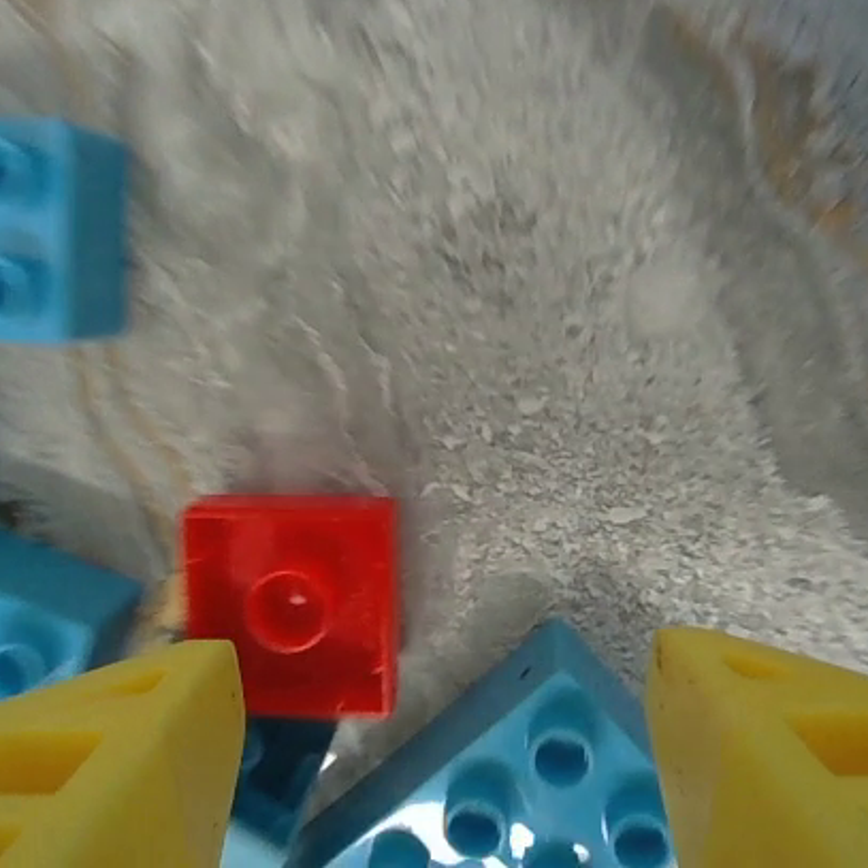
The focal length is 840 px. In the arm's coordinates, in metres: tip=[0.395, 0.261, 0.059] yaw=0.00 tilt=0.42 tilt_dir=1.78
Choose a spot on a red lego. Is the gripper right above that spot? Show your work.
Red lego: pixel (291, 579)
Going straight down, the gripper lands at: (465, 568)
Error right in the picture: about -0.025 m
Error up in the picture: about 0.002 m
Picture right, in the arm's axes = (cos(yaw), sin(yaw)) = (cos(0.00), sin(0.00)) = (1.000, 0.000)
Picture up, in the arm's axes = (-sin(yaw), cos(yaw)) = (0.000, 1.000)
Move = error right * picture right + error up * picture up = -0.025 * (1.000, 0.000) + 0.002 * (0.000, 1.000) = (-0.025, 0.002) m
New position = tip + move = (0.395, 0.261) + (-0.025, 0.002) = (0.370, 0.263) m
Length of the move = sqrt((-0.025)^2 + 0.002^2) = 0.025 m
Lined up (within 0.02 m)? 0.025 >= 0.02, so no
